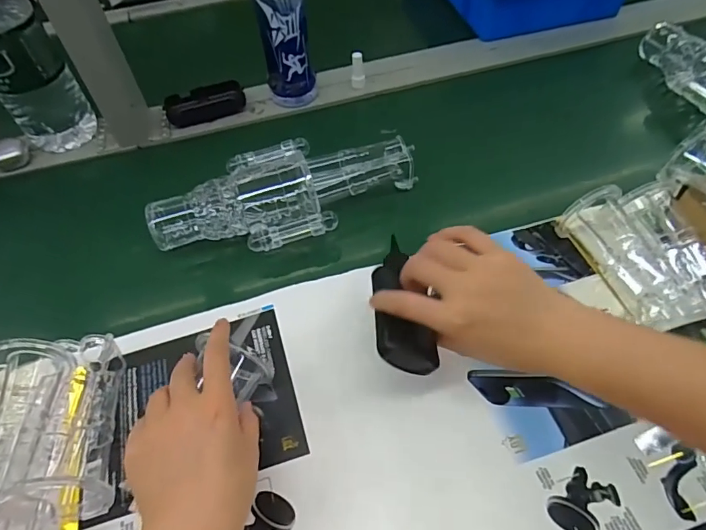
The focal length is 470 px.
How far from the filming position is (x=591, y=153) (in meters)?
0.710

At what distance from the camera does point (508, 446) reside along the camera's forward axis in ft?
1.264

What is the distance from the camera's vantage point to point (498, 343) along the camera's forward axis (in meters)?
0.331

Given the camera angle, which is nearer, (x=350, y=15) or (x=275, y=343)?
(x=275, y=343)

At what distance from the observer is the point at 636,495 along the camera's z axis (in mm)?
360

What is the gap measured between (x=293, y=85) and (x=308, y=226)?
0.835ft

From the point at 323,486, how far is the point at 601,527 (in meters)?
0.209

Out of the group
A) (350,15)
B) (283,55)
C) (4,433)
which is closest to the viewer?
(4,433)

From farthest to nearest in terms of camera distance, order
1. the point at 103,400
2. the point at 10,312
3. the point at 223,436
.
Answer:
the point at 10,312
the point at 103,400
the point at 223,436

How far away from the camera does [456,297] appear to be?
336mm

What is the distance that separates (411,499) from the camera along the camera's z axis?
374 mm

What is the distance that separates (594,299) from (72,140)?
690 millimetres

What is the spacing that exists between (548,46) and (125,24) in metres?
0.736

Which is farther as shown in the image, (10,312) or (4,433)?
(10,312)

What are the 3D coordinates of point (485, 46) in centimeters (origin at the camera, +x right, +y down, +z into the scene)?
(21.0, -34.6, 74.8)

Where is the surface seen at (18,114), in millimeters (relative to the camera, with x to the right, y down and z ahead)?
(-441, -198, 623)

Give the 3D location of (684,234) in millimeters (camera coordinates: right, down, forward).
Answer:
(324, -30, 462)

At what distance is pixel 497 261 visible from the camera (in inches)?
13.28

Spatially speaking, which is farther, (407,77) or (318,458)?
(407,77)

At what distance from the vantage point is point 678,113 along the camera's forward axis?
66.0 cm

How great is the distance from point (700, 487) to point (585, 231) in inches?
9.41

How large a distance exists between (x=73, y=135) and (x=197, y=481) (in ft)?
1.874

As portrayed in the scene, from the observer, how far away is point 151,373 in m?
0.436
